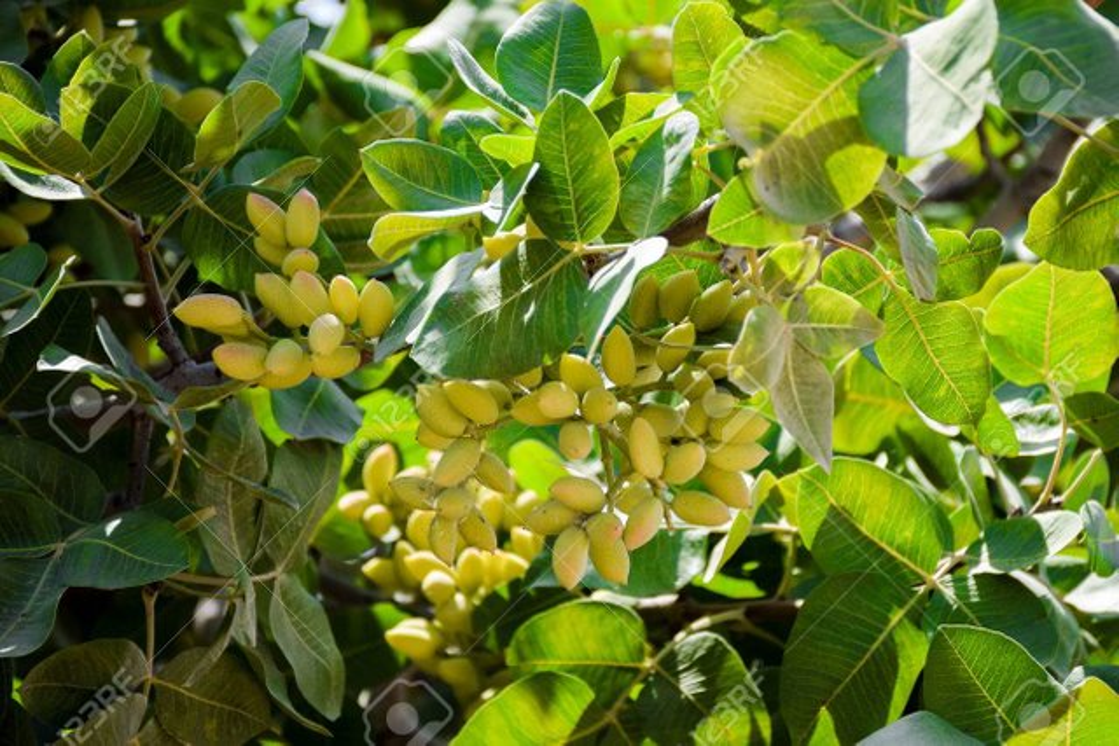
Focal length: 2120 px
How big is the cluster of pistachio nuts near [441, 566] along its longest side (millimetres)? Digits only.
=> 127
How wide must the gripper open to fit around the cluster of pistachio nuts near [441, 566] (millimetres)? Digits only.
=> 83
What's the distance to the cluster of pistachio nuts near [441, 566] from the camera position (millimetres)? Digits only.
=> 1006
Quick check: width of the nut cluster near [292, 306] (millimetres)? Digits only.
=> 81
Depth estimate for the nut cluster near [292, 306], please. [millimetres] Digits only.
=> 792
